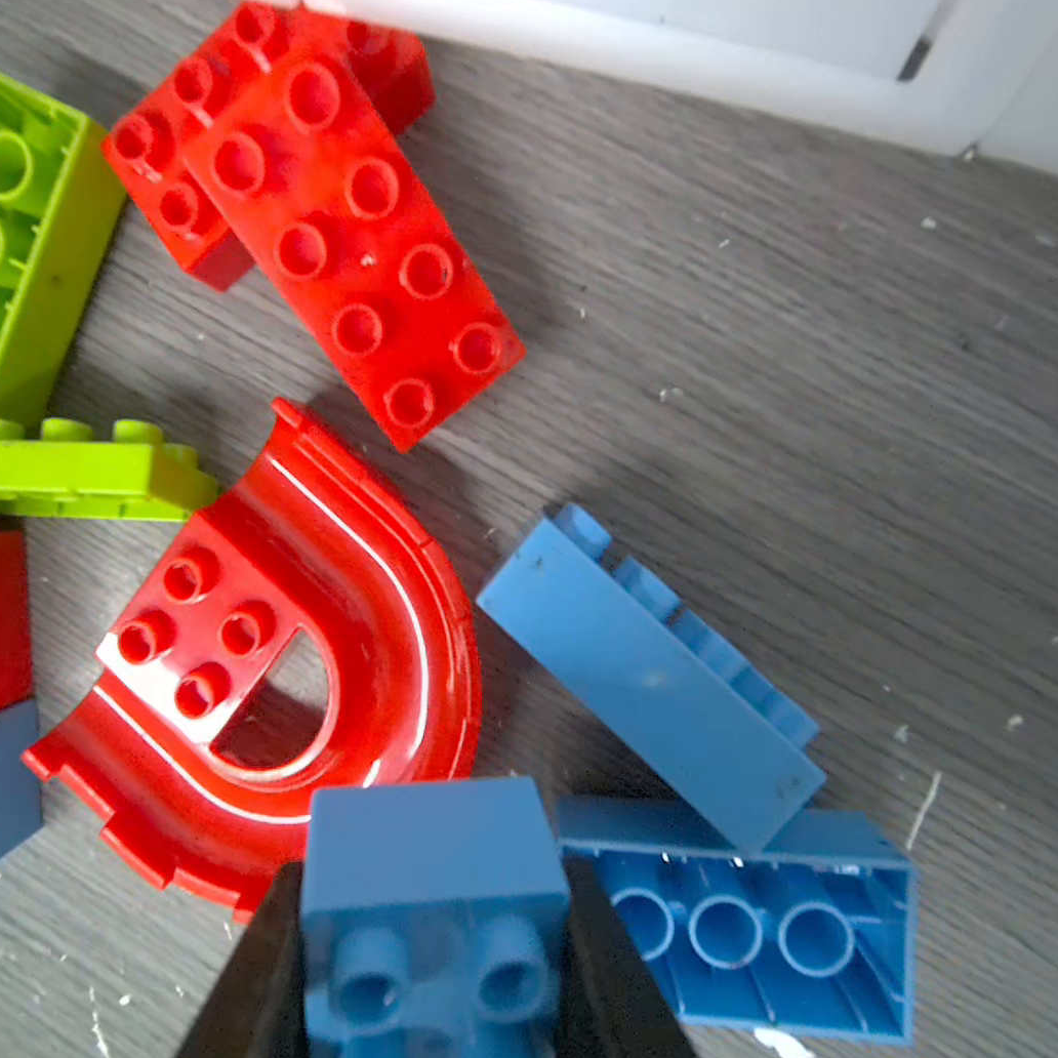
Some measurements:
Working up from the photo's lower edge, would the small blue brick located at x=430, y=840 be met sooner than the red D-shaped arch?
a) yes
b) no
a)
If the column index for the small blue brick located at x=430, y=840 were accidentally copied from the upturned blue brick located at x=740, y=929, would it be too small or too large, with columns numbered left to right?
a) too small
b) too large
b)
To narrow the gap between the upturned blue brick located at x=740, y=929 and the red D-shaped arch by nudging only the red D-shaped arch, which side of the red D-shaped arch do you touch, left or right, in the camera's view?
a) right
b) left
b)
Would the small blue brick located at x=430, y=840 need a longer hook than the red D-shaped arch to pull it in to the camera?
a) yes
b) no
b)
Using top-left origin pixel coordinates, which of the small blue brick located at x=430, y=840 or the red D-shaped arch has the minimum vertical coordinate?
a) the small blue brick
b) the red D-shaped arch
b)
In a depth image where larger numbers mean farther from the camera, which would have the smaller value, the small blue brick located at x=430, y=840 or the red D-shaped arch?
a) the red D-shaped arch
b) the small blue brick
b)
